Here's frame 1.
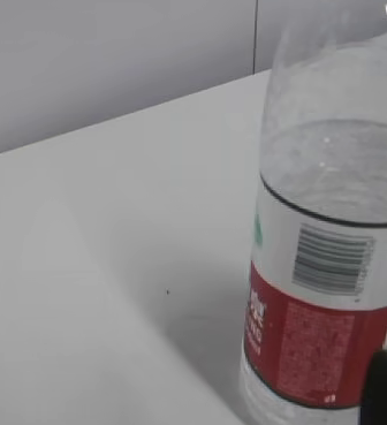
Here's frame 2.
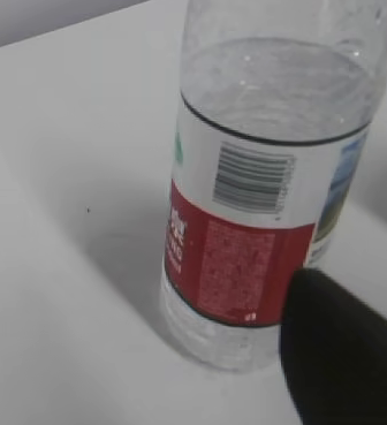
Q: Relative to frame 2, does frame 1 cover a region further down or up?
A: up
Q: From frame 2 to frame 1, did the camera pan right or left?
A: left
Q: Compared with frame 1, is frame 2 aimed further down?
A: yes
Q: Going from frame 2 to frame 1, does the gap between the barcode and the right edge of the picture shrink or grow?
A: shrink
